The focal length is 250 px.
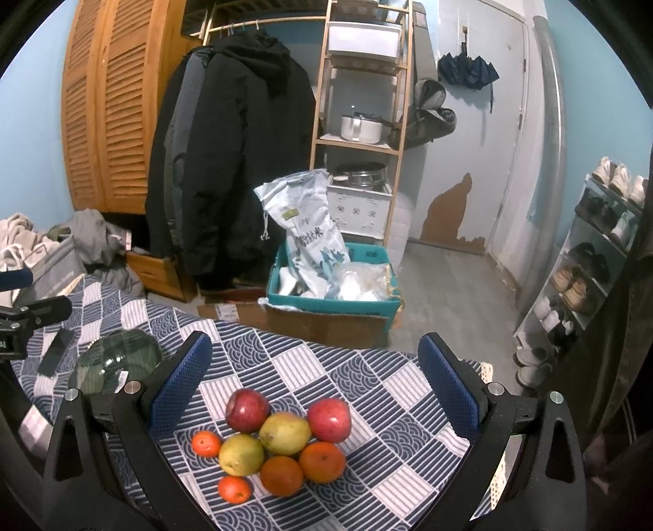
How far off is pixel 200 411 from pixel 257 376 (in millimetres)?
126

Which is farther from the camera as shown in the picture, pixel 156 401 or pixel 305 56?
pixel 305 56

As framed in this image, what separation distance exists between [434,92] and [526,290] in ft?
3.91

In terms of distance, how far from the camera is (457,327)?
1052 millimetres

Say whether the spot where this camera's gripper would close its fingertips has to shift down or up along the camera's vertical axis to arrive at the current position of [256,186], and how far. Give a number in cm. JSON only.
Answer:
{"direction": "up", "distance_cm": 25.3}

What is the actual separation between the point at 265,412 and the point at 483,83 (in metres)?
1.76

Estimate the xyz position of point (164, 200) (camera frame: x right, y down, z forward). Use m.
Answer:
(-0.470, -0.198, 0.663)

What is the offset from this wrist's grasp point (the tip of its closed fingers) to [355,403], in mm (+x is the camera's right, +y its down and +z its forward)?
(68, 206, 260)

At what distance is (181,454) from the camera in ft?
0.84

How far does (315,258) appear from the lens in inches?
26.62

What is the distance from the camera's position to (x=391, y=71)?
719mm

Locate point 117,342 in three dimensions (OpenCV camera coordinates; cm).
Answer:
(-44.6, 17.6, 41.4)

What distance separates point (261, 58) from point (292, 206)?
1.608 ft

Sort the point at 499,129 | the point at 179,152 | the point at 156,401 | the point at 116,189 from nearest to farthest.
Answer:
the point at 156,401
the point at 179,152
the point at 116,189
the point at 499,129

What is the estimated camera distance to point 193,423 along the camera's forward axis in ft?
1.01

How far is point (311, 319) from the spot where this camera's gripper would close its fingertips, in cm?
54.2

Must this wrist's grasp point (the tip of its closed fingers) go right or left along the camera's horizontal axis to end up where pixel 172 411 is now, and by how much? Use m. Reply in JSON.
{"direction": "left", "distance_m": 0.053}

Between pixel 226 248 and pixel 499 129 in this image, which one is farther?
pixel 499 129

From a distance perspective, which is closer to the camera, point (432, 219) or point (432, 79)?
point (432, 79)

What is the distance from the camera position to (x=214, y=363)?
40.8 cm

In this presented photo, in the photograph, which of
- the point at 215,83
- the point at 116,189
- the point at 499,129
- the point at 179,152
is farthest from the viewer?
the point at 499,129

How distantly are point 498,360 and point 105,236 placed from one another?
5.837 ft

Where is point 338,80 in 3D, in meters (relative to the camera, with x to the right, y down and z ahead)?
(0.096, -0.770, 0.850)

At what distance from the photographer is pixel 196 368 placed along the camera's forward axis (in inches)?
3.64

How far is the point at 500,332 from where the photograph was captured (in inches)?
39.52

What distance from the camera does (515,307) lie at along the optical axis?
116.7 cm

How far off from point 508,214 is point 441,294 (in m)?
0.86
